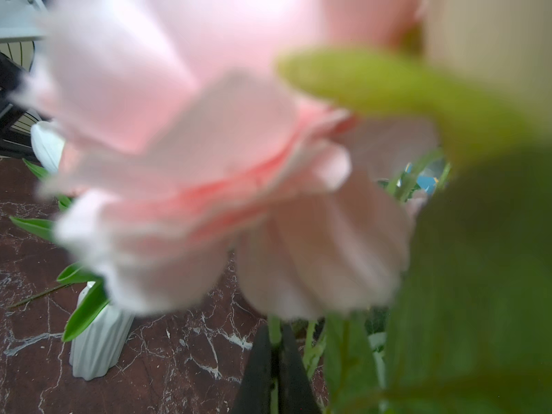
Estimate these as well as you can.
**I want to know how far the green stem at (x=274, y=323) is from the camera. Answer in cm.**
8.3 centimeters

**please estimate depth for the spot at (x=21, y=272)
Answer in cm.**
35.6 centimeters

**Could you tell me how far apart the spot at (x=294, y=384) and the green stem at (x=274, y=323) really are? Answer in cm.**
2.0 centimeters

**which is nearer, the spot at (x=38, y=329) or the spot at (x=206, y=330)**
the spot at (x=38, y=329)

**Which sits closer to the camera, the spot at (x=20, y=385) or the spot at (x=294, y=384), in this frame?**
the spot at (x=294, y=384)

